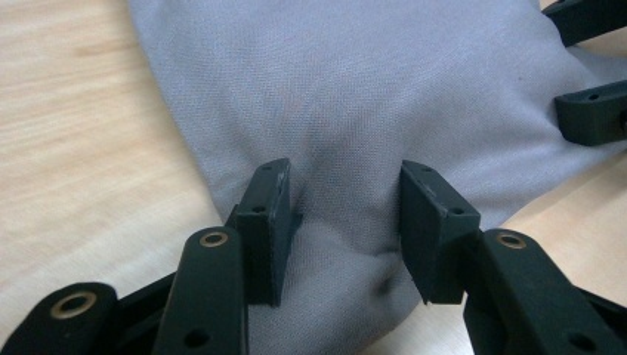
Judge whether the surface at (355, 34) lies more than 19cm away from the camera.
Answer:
no
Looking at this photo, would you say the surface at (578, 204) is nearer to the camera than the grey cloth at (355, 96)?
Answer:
no
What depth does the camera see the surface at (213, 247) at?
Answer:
6.7cm
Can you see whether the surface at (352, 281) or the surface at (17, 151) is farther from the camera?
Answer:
the surface at (17, 151)
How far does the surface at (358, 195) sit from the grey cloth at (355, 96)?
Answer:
2.9cm
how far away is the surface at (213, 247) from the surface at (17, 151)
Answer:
10.5cm
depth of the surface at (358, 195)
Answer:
9.4cm
